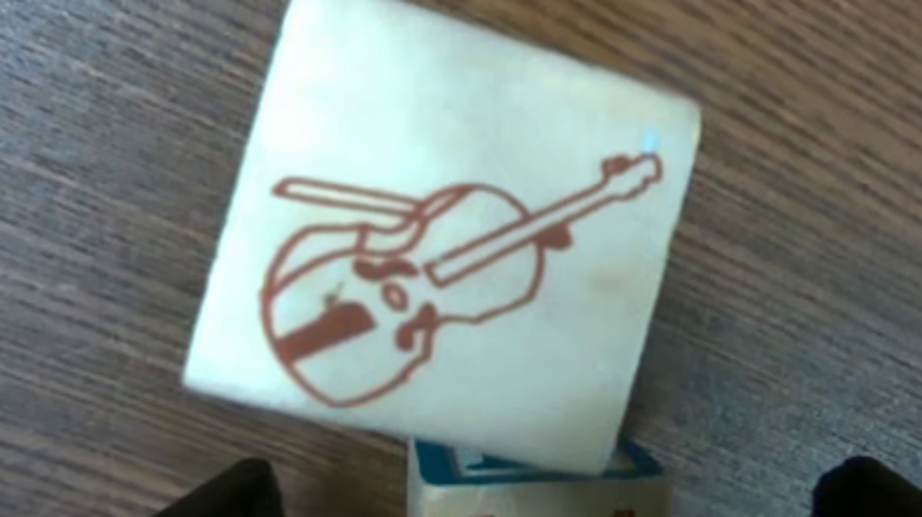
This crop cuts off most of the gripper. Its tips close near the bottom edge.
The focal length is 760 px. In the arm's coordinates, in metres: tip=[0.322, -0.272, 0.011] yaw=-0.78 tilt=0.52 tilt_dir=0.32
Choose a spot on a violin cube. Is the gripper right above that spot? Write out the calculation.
Violin cube: at (438, 266)
Where the gripper would land: (555, 500)
Gap right in the picture ≈ -0.018 m
Gap up in the picture ≈ 0.031 m
Picture right, in the arm's axes = (cos(yaw), sin(yaw)) = (cos(-0.78), sin(-0.78)) = (0.711, -0.703)
Picture up, in the arm's axes = (-sin(yaw), cos(yaw)) = (0.703, 0.711)
Move = gap right · picture right + gap up · picture up = -0.018 · (0.711, -0.703) + 0.031 · (0.703, 0.711) = (0.009, 0.035) m
Goal = tip + move = (0.322, -0.272) + (0.009, 0.035) = (0.331, -0.237) m
Length of the move = √(0.009² + 0.035²) = 0.036 m
Lined up (within 0.02 m)? 0.036 ≥ 0.02, so no
